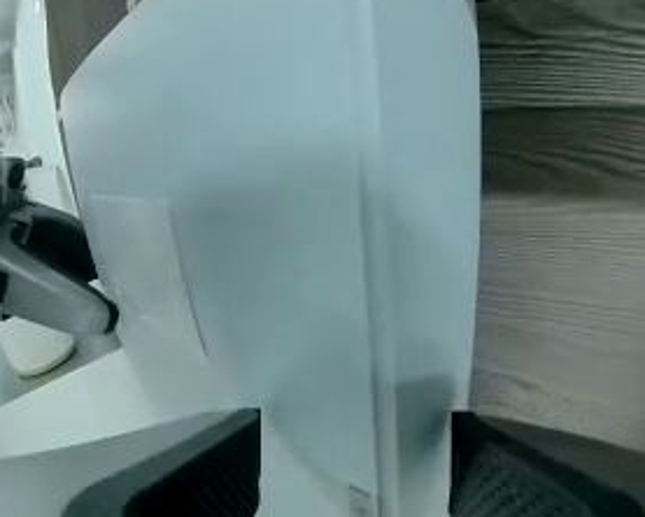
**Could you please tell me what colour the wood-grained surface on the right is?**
The wood-grained surface is greyish brown.

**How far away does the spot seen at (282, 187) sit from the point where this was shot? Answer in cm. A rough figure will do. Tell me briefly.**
Looks like 8cm.

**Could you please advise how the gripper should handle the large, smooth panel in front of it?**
Grip it gently and keep it steady

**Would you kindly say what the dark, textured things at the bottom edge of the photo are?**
The gripper's fingers

